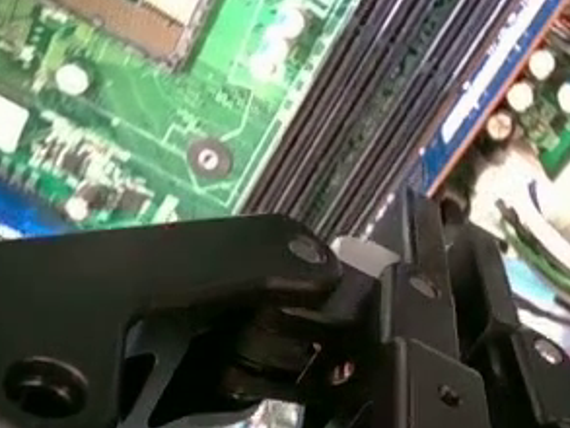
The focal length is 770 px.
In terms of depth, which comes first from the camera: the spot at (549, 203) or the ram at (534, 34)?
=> ram at (534, 34)
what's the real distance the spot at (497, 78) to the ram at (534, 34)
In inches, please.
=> 0.5
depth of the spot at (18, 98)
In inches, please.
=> 8.3
